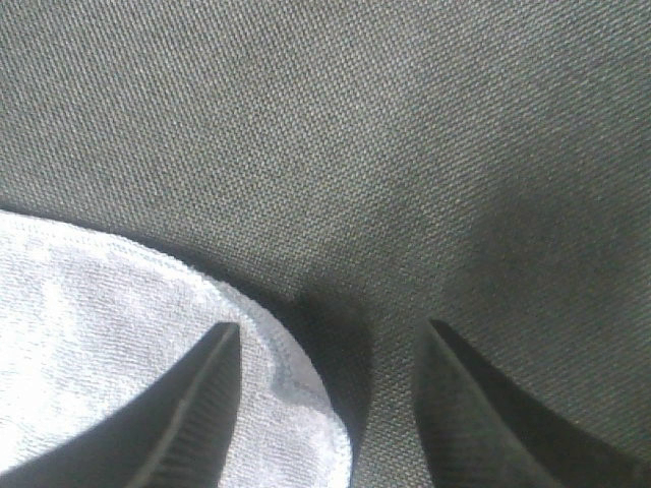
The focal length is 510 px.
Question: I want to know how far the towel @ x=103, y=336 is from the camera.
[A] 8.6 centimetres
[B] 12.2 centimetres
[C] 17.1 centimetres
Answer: C

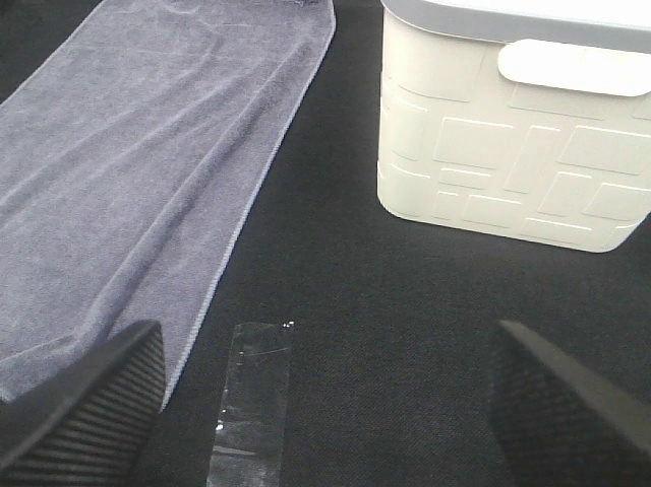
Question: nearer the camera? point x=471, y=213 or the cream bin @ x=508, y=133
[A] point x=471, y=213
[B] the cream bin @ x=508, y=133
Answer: B

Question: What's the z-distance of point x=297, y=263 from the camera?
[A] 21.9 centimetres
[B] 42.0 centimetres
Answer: B

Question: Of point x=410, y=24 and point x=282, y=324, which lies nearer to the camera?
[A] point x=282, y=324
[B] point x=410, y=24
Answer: B

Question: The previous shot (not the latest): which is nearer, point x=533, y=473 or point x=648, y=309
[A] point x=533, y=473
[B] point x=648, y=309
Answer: A

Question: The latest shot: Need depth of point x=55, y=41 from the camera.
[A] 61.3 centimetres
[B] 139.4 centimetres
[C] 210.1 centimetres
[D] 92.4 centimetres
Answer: A

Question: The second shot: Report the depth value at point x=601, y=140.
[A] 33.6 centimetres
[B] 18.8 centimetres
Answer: A

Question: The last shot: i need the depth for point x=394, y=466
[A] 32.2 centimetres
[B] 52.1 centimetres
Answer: A

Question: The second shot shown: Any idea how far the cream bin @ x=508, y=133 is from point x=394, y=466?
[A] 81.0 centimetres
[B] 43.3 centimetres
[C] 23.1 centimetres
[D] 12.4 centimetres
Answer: C

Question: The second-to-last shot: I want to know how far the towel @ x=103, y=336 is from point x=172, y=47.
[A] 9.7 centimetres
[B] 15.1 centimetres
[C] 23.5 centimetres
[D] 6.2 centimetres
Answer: A

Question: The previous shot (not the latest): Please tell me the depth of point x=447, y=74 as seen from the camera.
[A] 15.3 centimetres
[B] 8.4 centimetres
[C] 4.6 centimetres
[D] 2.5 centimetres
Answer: A

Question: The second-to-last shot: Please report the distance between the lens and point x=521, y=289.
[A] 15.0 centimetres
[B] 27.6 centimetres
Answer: A

